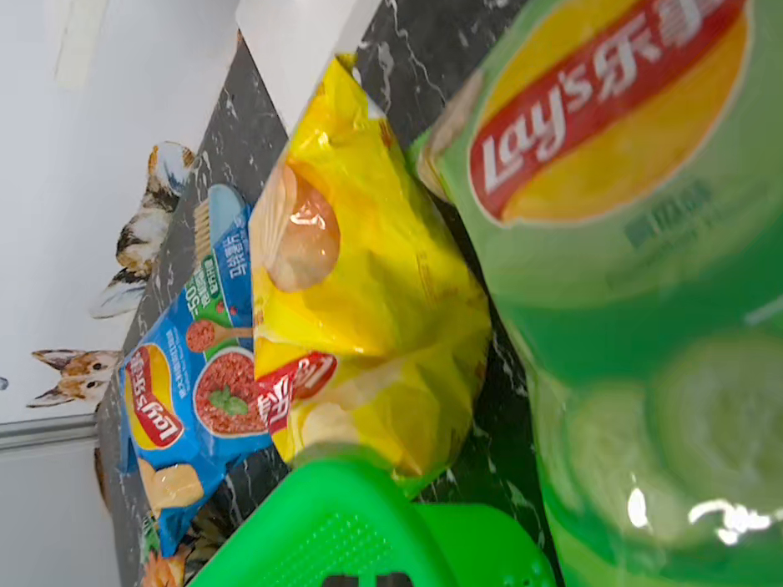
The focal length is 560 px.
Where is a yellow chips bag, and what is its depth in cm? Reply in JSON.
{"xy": [371, 321], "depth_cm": 25.8}
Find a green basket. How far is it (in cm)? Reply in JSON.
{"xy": [494, 575], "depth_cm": 21.5}
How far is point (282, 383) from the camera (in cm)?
30.3
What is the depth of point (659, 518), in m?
0.128
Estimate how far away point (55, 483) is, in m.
0.879
